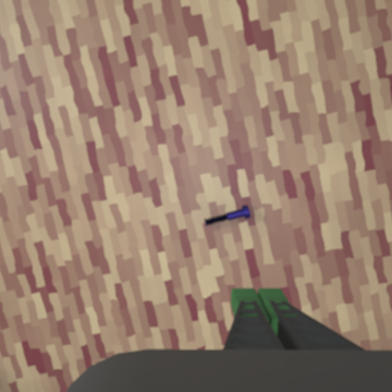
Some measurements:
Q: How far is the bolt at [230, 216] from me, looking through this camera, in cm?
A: 30.3 cm
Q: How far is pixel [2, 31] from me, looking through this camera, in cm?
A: 30.0 cm
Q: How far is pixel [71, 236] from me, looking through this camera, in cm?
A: 31.8 cm
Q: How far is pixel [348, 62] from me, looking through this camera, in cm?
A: 29.7 cm
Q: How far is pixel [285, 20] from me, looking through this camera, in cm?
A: 29.4 cm
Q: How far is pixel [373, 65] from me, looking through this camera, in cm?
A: 29.7 cm
